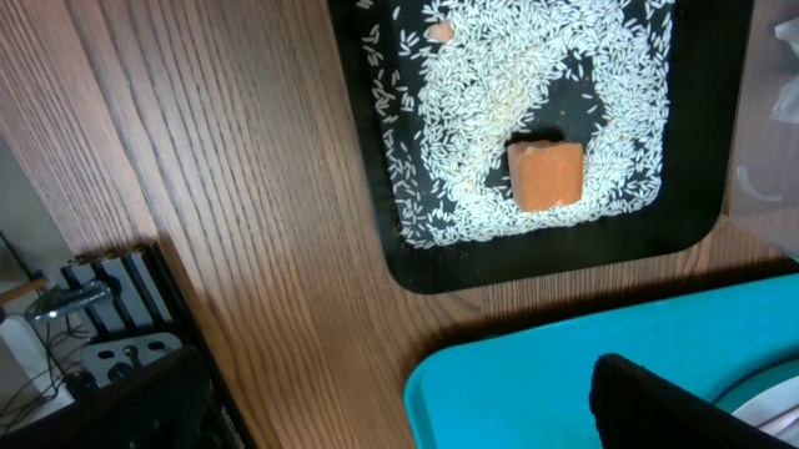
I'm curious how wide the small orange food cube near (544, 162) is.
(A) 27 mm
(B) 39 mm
B
